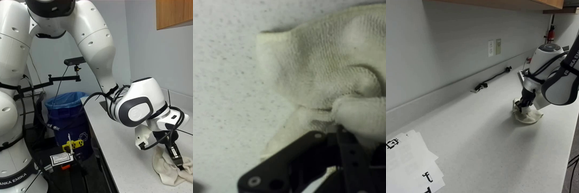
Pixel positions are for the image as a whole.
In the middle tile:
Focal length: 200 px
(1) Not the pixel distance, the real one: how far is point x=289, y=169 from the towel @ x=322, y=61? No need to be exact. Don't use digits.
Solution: Eight centimetres.
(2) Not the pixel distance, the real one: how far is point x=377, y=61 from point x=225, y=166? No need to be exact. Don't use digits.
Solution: Twenty-four centimetres.
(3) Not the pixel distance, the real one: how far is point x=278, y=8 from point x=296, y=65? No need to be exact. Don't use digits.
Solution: Four centimetres.
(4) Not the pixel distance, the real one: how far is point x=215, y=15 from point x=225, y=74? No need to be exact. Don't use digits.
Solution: Five centimetres.
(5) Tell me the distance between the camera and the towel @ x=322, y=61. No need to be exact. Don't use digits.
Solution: Fourteen centimetres.
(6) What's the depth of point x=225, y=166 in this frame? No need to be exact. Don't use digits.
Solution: Twenty-eight centimetres.
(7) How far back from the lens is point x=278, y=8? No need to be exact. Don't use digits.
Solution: Thirteen centimetres.
